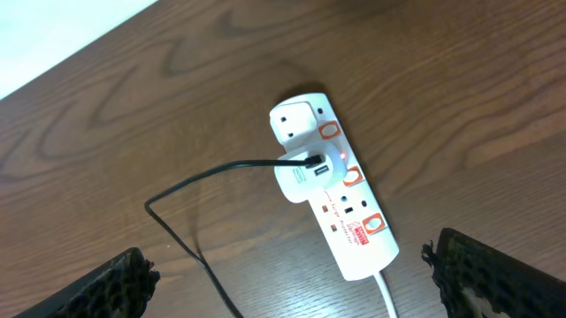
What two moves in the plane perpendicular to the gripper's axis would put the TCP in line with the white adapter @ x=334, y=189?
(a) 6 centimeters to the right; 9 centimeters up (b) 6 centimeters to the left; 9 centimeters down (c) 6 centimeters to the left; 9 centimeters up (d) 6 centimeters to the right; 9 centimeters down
d
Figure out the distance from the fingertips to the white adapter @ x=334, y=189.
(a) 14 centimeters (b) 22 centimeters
b
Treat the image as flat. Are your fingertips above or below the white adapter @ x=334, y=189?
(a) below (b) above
a
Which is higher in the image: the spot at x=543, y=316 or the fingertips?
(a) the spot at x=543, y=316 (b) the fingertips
b
